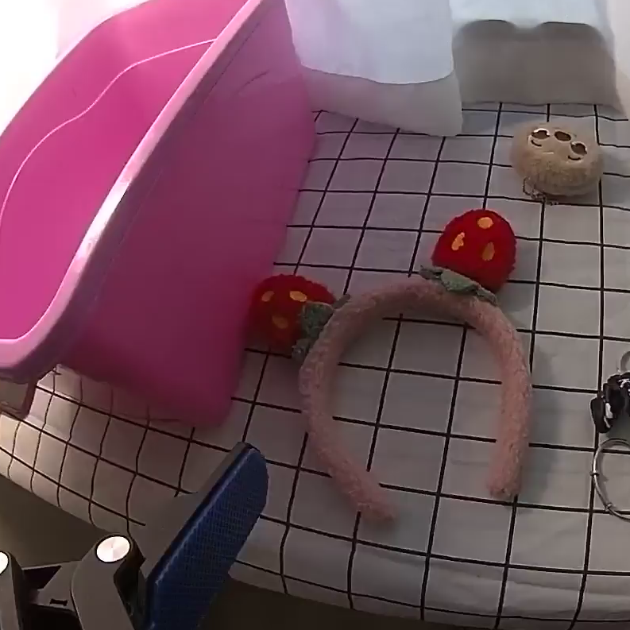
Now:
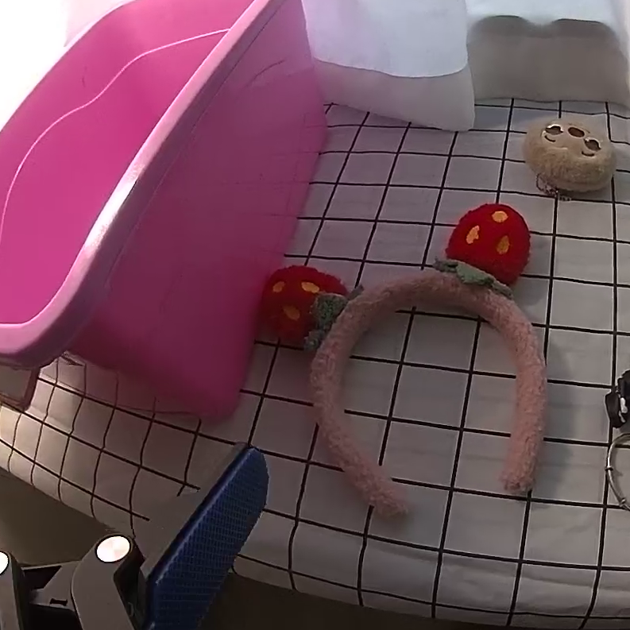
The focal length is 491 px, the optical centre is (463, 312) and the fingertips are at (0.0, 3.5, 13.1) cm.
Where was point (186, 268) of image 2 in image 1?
[174, 279]
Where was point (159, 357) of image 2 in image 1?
[148, 366]
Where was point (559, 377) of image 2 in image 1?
[544, 382]
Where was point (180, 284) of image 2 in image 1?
[168, 294]
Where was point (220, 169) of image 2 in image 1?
[205, 180]
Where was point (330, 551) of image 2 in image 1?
[320, 556]
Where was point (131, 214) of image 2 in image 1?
[120, 226]
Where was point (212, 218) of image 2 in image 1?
[199, 229]
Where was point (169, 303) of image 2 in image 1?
[158, 313]
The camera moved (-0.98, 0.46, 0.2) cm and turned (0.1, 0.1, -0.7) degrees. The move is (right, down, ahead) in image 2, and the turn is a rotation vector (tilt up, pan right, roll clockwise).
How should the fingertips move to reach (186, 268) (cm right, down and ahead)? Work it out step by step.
Match in image 1: (174, 279)
Lens distortion: too large to triangulate
Depth by eye ~ 23.0 cm
Right of the camera ~ -14.7 cm
Down from the camera ~ -2.3 cm
From the fingertips = (right, down, depth) - fingertips = (-14.7, -2.3, 23.0) - (0.0, 3.5, 13.1) = (-14.7, -5.8, 9.9) cm
Between the fingers? no
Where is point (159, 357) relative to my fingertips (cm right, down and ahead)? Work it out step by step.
Match in image 1: (148, 366)
Lens distortion: too large to triangulate
Depth by eye ~ 21.7 cm
Right of the camera ~ -15.7 cm
Down from the camera ~ 2.4 cm
From the fingertips = (right, down, depth) - fingertips = (-15.7, 2.4, 21.7) - (0.0, 3.5, 13.1) = (-15.7, -1.1, 8.6) cm
Between the fingers? no
